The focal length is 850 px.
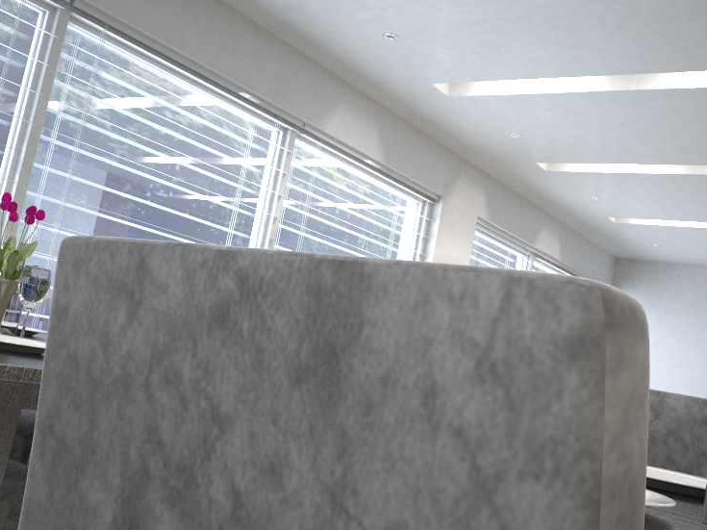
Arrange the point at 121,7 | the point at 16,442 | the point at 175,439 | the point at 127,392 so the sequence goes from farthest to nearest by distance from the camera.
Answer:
the point at 121,7, the point at 16,442, the point at 127,392, the point at 175,439

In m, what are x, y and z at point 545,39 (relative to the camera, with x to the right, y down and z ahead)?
(0.99, -1.15, 4.33)

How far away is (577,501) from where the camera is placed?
304 millimetres

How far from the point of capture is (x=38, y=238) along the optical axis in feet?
13.1

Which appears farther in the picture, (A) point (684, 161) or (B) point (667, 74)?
(A) point (684, 161)

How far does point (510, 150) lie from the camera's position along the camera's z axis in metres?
6.47

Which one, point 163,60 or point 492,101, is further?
point 492,101

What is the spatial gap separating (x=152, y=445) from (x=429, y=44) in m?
4.45

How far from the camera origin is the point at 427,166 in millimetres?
6491

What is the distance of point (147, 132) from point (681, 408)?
3.59 m

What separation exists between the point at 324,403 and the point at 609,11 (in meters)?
3.90

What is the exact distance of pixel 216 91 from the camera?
477 centimetres

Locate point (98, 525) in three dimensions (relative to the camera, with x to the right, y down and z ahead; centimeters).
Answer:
(-14, 15, 48)

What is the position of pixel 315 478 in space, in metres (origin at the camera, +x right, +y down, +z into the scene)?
(-0.02, 0.09, 0.38)

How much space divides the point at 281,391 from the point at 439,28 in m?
4.26

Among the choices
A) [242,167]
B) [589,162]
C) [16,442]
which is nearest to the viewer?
[16,442]

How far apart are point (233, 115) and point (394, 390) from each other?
4758mm

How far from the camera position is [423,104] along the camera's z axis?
5.74 m

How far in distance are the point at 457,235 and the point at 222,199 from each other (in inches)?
102

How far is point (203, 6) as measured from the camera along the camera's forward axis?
4475 mm

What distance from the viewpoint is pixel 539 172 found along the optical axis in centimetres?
696

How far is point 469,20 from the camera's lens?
427 cm

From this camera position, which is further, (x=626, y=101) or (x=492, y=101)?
(x=492, y=101)
